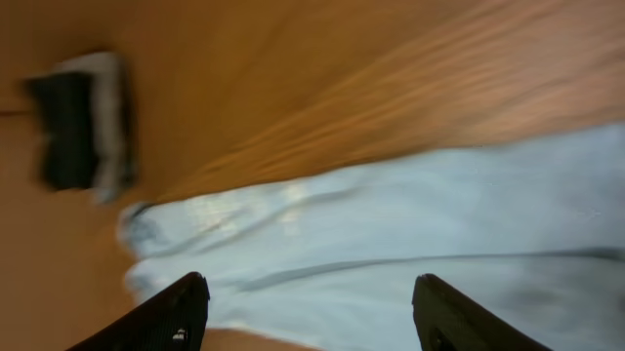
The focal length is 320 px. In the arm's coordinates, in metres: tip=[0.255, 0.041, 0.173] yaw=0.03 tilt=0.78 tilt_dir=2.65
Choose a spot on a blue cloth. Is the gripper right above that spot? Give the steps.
Blue cloth: pixel (498, 217)
Spot straight below the gripper: (472, 210)
Error right in the image ~ 0.017 m
Error up in the image ~ -0.004 m
Image right, in the arm's axes = (cos(yaw), sin(yaw)) = (cos(0.03), sin(0.03)) = (1.000, 0.030)
Image up, in the arm's axes = (-sin(yaw), cos(yaw)) = (-0.030, 1.000)
Move = error right * image right + error up * image up = 0.017 * (1.000, 0.030) + (-0.004) * (-0.030, 1.000) = (0.017, -0.003) m
New position = tip + move = (0.255, 0.041) + (0.017, -0.003) = (0.272, 0.038) m
Distance to move = sqrt(0.017**2 + (-0.003)**2) = 0.017 m
Lined up (within 0.02 m)? 0.017 < 0.02, so yes
